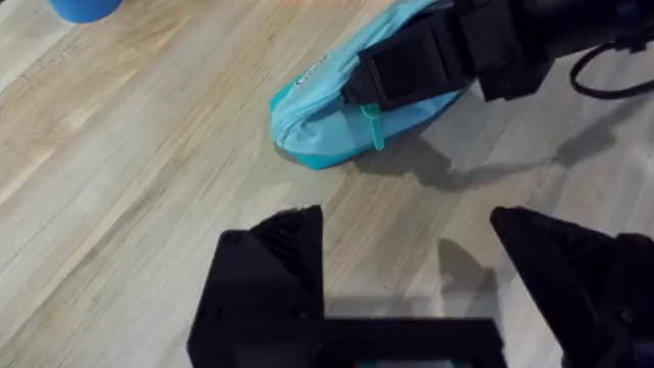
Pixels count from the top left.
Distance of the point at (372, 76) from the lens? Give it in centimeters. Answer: ~21.3 cm
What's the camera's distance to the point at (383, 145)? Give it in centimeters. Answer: ~30.1 cm
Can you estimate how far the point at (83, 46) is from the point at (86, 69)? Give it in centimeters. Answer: ~2.8 cm
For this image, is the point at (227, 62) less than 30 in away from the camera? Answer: yes
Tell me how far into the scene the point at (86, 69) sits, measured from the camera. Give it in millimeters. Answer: ~363 mm
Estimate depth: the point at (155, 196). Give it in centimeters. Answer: ~32.0 cm
